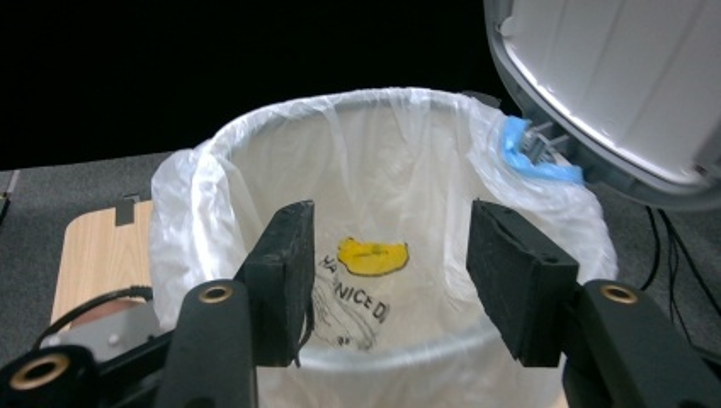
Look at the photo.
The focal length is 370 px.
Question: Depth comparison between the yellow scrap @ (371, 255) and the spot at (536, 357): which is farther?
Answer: yellow scrap @ (371, 255)

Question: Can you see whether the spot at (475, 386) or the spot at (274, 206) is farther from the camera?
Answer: spot at (274, 206)

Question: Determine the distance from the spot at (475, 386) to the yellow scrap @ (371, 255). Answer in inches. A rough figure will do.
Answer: 6

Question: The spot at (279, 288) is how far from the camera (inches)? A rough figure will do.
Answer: 3

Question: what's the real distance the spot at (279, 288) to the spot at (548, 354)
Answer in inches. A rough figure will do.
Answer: 2

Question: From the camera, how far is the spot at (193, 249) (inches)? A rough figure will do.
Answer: 6

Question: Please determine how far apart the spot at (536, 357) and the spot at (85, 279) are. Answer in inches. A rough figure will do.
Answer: 19

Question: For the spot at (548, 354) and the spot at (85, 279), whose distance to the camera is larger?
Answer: spot at (85, 279)

